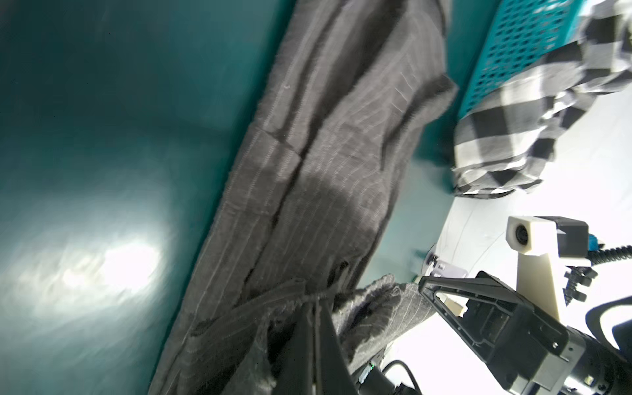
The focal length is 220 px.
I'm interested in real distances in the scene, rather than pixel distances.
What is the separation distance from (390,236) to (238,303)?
0.883ft

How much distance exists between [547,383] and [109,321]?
0.318m

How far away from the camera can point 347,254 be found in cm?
20.1

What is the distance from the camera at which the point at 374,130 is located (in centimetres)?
16.4

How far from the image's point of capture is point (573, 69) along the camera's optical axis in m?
0.253

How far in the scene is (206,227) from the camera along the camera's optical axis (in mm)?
136

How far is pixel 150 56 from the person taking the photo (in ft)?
0.307

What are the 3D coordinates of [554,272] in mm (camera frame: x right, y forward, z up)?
(216, 197, -67)

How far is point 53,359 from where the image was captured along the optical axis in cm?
10.5

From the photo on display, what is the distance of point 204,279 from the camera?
0.140m

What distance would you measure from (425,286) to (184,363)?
0.228m

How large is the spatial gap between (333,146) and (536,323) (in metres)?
0.241

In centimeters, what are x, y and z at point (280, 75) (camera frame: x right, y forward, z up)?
(-1.8, 12.3, 6.1)

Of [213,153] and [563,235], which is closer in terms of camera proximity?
[213,153]

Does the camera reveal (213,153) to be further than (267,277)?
No

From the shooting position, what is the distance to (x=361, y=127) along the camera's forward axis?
0.154 metres

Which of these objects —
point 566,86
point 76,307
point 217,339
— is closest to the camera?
point 76,307

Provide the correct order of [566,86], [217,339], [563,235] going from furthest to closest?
[566,86] → [563,235] → [217,339]

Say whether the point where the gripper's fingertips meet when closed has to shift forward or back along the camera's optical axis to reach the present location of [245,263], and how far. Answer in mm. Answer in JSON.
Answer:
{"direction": "forward", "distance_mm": 57}

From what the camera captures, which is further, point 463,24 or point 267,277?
point 463,24

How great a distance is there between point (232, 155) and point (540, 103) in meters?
0.371

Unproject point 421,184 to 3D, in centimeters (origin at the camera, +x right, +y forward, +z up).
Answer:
(18.5, 37.7, 1.2)

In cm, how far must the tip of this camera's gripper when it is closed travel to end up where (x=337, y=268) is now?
10.6

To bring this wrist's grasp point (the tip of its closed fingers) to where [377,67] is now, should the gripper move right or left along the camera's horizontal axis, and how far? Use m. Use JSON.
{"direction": "right", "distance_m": 0.040}

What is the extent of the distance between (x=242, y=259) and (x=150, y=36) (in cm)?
11.9

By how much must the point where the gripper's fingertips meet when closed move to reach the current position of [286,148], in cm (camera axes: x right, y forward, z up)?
(-1.5, 4.0, 7.6)

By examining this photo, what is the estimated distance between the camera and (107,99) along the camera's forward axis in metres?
0.089
